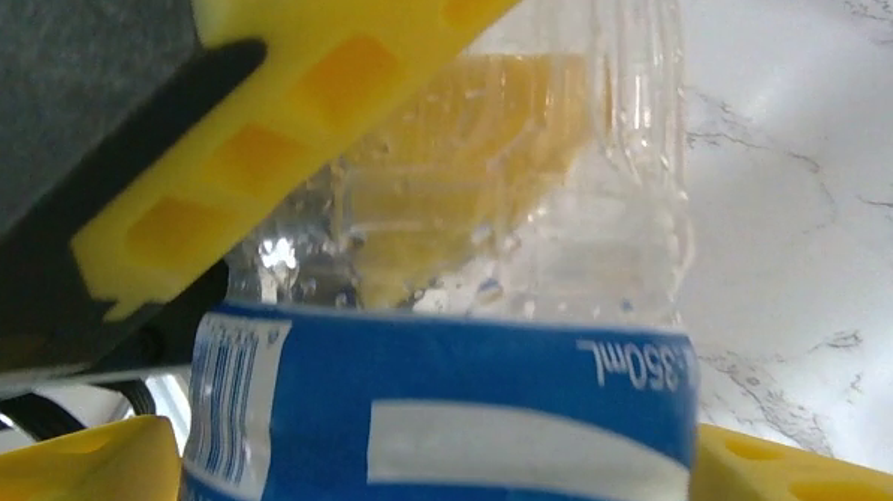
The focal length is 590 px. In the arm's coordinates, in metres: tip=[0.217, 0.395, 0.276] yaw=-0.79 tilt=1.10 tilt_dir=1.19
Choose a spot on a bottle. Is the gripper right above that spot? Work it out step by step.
Bottle: pixel (446, 367)
Going straight down, the gripper lands at: (417, 450)
Gap right in the picture ≈ 0.025 m
Gap up in the picture ≈ 0.003 m
Picture right, in the arm's axes = (cos(yaw), sin(yaw)) = (cos(-0.79), sin(-0.79)) = (0.704, -0.710)
Picture up, in the arm's axes = (-sin(yaw), cos(yaw)) = (0.710, 0.704)
Move = gap right · picture right + gap up · picture up = 0.025 · (0.704, -0.710) + 0.003 · (0.710, 0.704) = (0.020, -0.016) m
New position = tip + move = (0.217, 0.395) + (0.020, -0.016) = (0.237, 0.379) m
Length of the move = √(0.020² + (-0.016)²) = 0.026 m
Lined up (within 0.02 m)? 0.026 ≥ 0.02, so no
